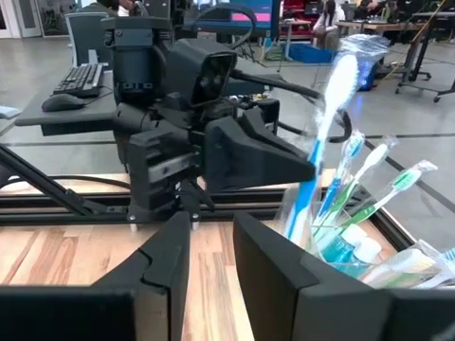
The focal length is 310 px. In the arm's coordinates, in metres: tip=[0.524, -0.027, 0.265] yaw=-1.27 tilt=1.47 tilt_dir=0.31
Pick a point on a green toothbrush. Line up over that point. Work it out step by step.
Green toothbrush: pixel (410, 175)
Where the gripper would land: below the picture
Error right in the picture ≈ 0.252 m
Error up in the picture ≈ 0.228 m
Picture right, in the arm's axes = (cos(yaw), sin(yaw)) = (cos(-1.27), sin(-1.27)) = (0.296, -0.955)
Picture up, in the arm's axes = (-sin(yaw), cos(yaw)) = (0.955, 0.296)
Move = error right · picture right + error up · picture up = 0.252 · (0.296, -0.955) + 0.228 · (0.955, 0.296) = (0.292, -0.173) m
Goal = tip + move = (0.524, -0.027) + (0.292, -0.173) = (0.816, -0.200) m
Distance to move = √(0.292² + (-0.173)²) = 0.339 m
Lined up already (within 0.02 m)? 0.339 ≥ 0.02, so no
